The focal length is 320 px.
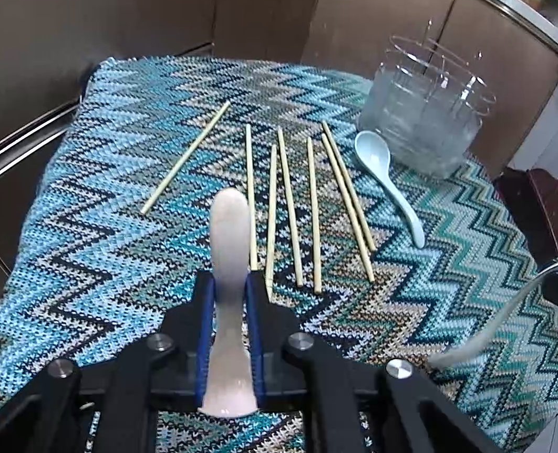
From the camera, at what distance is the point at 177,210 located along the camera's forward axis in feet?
0.86

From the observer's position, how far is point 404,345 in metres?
0.24

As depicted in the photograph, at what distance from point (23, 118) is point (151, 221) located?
26.5 cm

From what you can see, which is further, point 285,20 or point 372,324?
point 285,20

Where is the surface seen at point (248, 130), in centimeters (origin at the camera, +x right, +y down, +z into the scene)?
(-3.2, -10.5, 34.1)

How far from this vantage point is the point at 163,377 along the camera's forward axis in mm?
72

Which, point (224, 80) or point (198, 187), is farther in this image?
point (224, 80)

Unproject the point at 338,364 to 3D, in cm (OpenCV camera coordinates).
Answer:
(1.6, 3.5, 7.7)

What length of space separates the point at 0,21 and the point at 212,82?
0.29 m

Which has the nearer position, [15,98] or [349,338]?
[349,338]

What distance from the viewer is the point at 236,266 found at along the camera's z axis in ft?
0.38

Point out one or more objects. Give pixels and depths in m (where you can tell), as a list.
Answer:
- dark stool (534, 209)
- pale pink spoon (230, 230): 0.110 m
- white spoon (492, 329)
- light blue spoon (384, 177): 0.347 m
- wire utensil holder (426, 119)
- zigzag cloth (109, 261): 0.219 m

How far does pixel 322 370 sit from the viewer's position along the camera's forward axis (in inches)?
2.91

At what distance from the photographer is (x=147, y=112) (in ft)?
1.09

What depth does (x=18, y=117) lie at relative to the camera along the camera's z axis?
295 millimetres

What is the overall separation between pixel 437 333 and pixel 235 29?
704 mm

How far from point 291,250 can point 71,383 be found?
216 millimetres

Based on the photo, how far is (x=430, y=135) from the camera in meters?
0.34
